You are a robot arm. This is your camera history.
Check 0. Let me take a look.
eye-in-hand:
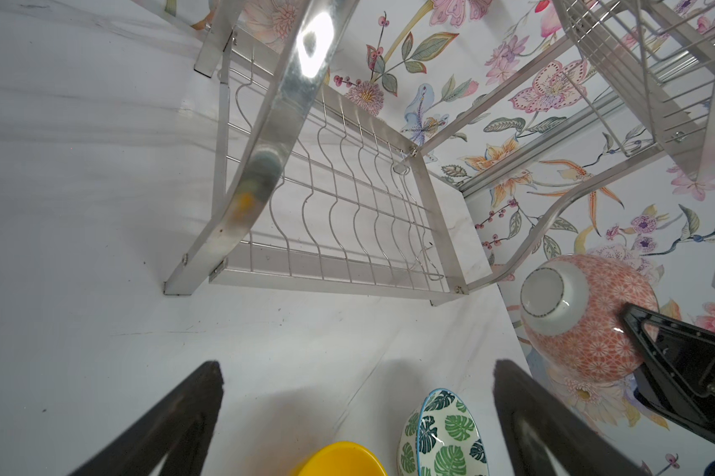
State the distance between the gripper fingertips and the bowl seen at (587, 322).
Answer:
24.0 cm
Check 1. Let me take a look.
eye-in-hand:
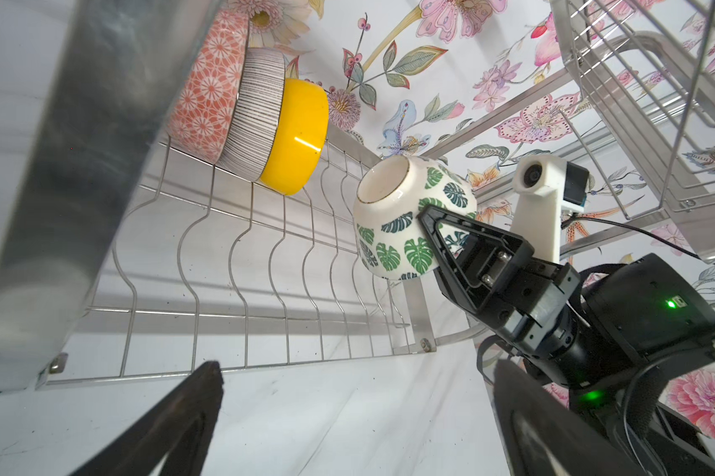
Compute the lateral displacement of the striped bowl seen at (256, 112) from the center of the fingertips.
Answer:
Left: 7.8 cm
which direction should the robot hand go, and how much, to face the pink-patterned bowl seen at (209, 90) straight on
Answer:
Left: 10.1 cm, up: 7.4 cm
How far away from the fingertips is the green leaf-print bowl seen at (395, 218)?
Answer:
13.3 cm
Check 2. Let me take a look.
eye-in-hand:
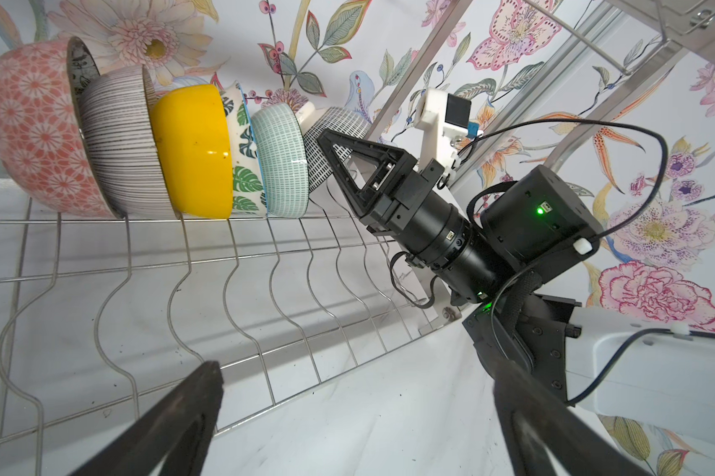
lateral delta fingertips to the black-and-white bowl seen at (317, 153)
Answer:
Left: 3.7 cm
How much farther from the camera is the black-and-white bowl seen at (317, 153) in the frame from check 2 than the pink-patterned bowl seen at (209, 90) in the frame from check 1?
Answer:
6.2 cm
